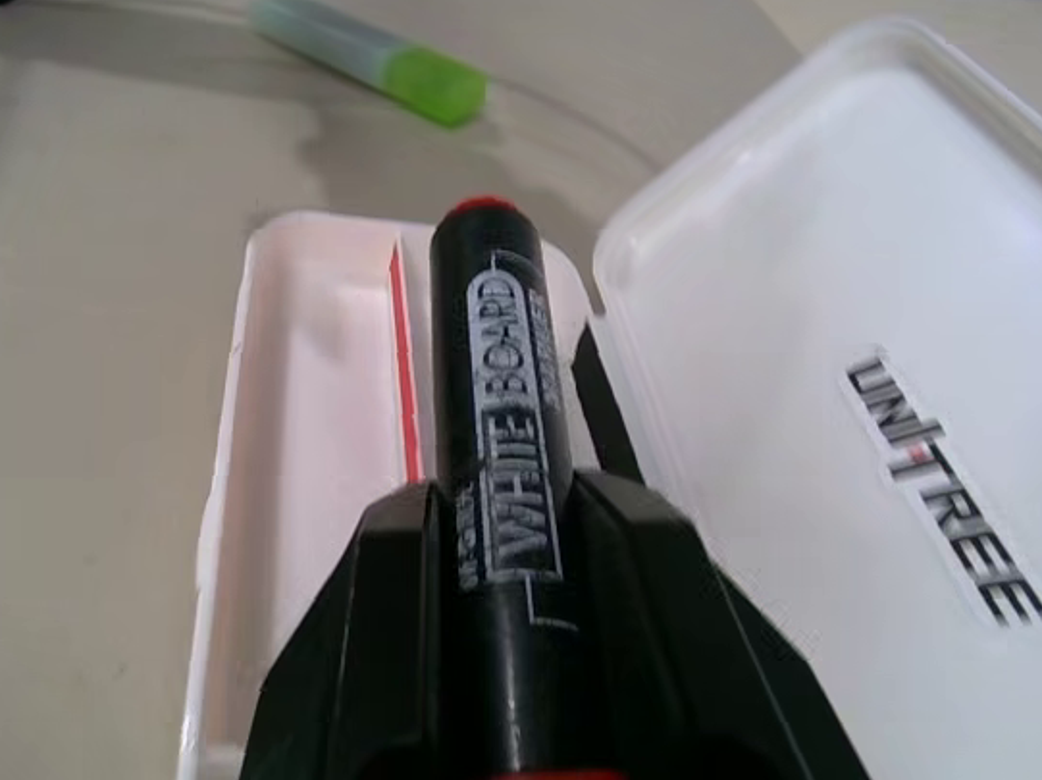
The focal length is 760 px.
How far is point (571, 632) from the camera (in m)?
0.07
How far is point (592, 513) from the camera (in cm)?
8.1
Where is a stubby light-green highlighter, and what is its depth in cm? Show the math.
Position in the image: (370, 58)
Edges: (356, 82), (379, 29)
Apparent span = √((379 − 356)² + (82 − 29)²) = 58 px
Physical span ≈ 2.2 cm
Depth = focal length × physical span / apparent span = 760 × 2.2 / 58 = 28.8 cm
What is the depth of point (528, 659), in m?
0.07
